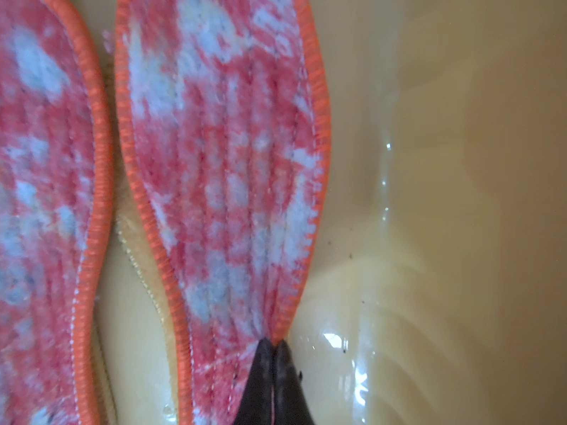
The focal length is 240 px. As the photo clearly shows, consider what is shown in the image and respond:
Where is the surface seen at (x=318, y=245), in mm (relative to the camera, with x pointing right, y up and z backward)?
(16, -14, -111)

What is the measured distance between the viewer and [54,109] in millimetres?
80

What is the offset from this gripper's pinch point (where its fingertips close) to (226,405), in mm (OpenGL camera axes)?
(-18, -22, 0)

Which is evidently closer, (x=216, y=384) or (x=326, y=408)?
(x=216, y=384)

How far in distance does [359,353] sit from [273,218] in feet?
0.273

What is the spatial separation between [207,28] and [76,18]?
47 millimetres

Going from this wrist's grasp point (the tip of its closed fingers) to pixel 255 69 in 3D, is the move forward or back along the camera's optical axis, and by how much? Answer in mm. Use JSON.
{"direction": "back", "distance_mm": 18}

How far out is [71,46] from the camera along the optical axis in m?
0.077

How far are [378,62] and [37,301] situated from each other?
161 mm

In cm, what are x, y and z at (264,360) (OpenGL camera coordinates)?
(-0.7, -4.7, -8.0)

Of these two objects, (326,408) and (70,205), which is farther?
(326,408)

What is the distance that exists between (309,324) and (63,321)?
0.345 ft

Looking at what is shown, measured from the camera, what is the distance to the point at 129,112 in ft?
0.253

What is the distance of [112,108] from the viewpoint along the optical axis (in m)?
0.085

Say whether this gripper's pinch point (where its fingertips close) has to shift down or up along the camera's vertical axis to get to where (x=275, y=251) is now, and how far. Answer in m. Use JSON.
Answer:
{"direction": "up", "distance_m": 0.038}

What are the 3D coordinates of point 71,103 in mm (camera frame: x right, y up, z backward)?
(-74, 35, -79)

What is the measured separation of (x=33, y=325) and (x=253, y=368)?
94mm

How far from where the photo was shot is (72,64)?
0.077 meters

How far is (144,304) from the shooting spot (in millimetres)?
111

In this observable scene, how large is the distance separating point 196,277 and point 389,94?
9.9 centimetres

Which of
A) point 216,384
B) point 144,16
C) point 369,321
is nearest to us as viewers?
point 144,16

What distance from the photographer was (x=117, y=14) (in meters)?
0.072

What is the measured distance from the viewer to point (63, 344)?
3.66 inches

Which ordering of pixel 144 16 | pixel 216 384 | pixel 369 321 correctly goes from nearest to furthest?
1. pixel 144 16
2. pixel 216 384
3. pixel 369 321

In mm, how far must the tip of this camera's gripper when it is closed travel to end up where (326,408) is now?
60

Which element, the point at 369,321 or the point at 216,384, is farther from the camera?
the point at 369,321

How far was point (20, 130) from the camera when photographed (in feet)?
0.264
